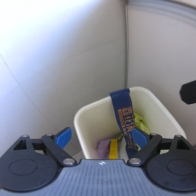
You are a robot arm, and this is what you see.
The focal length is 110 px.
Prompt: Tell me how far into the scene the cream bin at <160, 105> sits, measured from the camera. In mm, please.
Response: The camera is 238 mm from the cream bin at <160, 105>.

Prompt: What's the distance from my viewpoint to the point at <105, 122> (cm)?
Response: 31.2 cm.

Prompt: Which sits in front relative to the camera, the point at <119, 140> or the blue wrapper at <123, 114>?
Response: The blue wrapper at <123, 114> is nearer the lens.

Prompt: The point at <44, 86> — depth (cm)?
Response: I'd say 25.7 cm.

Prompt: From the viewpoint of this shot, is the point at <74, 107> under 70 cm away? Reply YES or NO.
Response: YES.

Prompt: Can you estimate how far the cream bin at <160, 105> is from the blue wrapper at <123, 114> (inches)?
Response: They're about 3.9 in apart.

